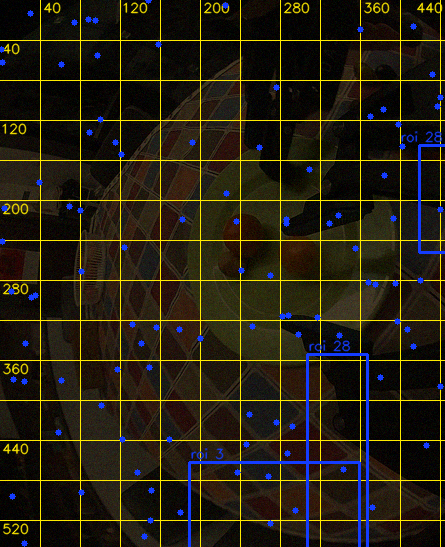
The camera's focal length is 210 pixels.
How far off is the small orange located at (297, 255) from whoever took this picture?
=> It's 14.8cm away.
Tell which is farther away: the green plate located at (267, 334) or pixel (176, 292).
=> Pixel (176, 292).
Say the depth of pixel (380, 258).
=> Roughly 12.3cm from the viewpoint.
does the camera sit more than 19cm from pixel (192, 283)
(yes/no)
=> yes
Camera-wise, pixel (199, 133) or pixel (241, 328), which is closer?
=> Closer: pixel (241, 328)
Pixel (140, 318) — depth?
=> Maybe 37.8cm.
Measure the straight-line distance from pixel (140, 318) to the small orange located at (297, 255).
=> approx 33.8cm
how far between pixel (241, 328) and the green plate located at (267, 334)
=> I'd say 2.8cm.
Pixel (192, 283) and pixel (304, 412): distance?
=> Straight line: 18.8cm.
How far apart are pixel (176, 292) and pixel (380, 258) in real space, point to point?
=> Around 26.1cm.
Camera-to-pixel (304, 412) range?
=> About 16.3cm from the camera.
